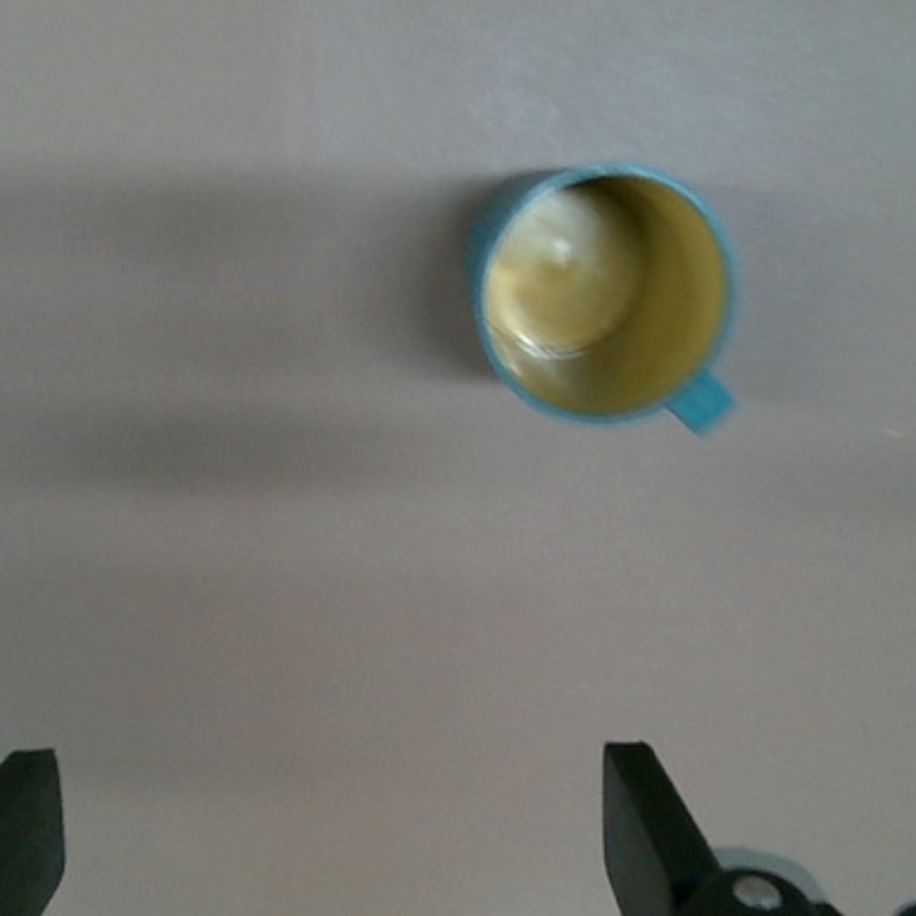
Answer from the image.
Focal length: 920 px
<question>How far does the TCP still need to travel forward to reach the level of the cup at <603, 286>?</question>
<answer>Approximately 22.8 centimeters.</answer>
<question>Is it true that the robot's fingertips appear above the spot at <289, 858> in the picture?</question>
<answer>Yes.</answer>
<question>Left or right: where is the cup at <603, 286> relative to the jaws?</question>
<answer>Looks like right.</answer>
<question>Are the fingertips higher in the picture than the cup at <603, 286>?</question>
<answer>No.</answer>
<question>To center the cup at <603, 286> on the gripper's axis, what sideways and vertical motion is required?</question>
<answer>Go 9.9 centimeters to the right and 9.2 centimeters up.</answer>
